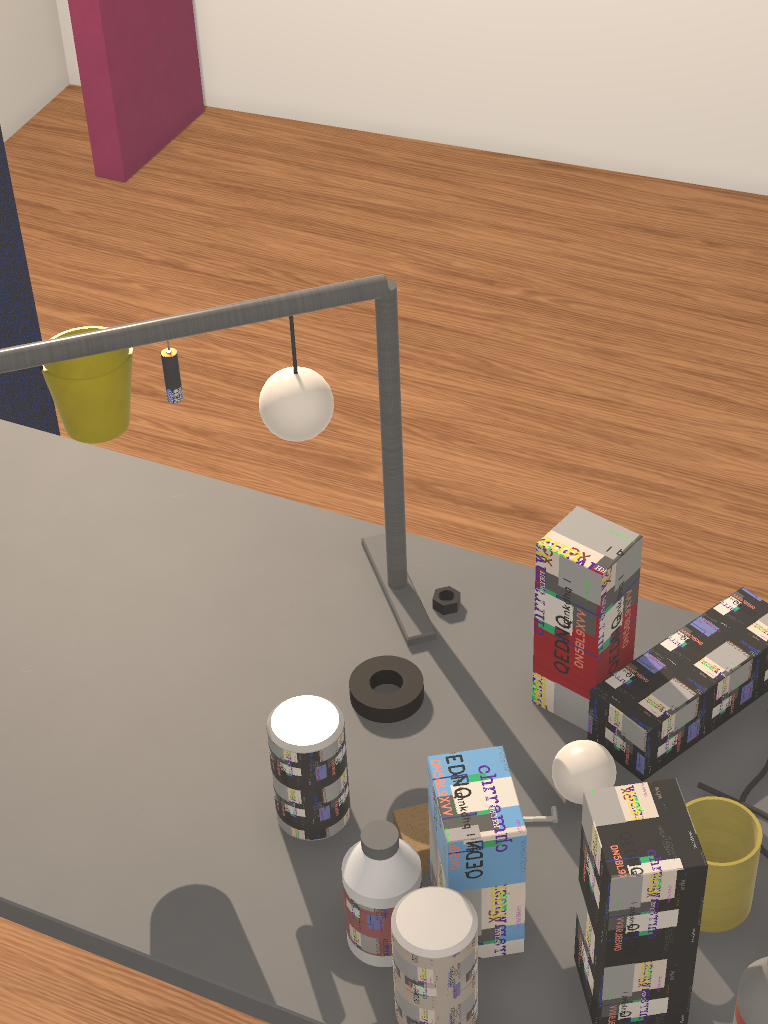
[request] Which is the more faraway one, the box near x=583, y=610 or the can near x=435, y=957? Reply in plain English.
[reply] The box, by depth.
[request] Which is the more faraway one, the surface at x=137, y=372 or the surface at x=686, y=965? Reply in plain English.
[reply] The surface at x=137, y=372, by depth.
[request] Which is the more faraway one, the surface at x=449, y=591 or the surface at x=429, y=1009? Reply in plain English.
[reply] The surface at x=449, y=591, by depth.
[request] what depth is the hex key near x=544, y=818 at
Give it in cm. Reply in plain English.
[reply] Roughly 156 cm.
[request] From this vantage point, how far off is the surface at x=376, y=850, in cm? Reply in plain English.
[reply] I'd estimate 138 cm.
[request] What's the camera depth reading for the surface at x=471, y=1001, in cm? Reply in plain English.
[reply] It's 138 cm away.
